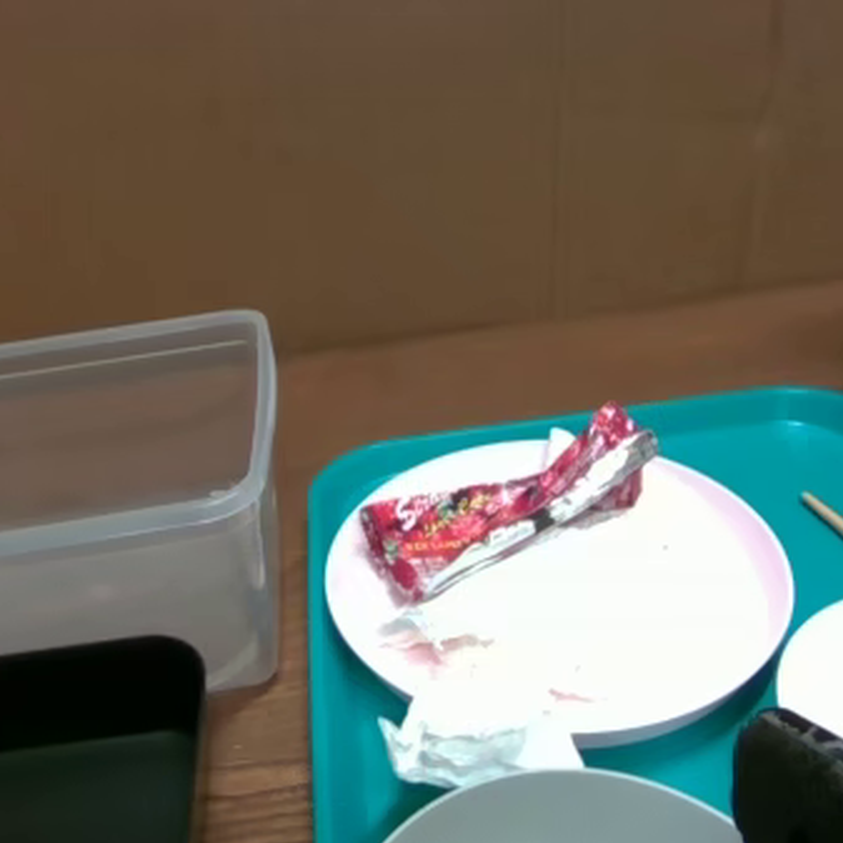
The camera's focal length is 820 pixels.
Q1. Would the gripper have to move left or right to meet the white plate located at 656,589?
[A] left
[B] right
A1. [B]

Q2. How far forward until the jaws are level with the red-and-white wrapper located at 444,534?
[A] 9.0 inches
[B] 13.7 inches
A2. [A]

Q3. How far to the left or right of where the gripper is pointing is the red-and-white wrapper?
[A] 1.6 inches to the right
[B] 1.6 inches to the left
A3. [A]

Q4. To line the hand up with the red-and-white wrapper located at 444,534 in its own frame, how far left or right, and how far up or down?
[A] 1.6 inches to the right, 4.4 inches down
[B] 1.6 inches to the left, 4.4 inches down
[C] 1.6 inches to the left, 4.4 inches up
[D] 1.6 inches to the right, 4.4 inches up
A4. [A]

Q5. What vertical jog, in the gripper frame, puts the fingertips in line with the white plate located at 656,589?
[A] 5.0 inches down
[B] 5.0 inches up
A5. [A]

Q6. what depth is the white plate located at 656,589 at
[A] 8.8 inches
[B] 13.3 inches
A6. [B]

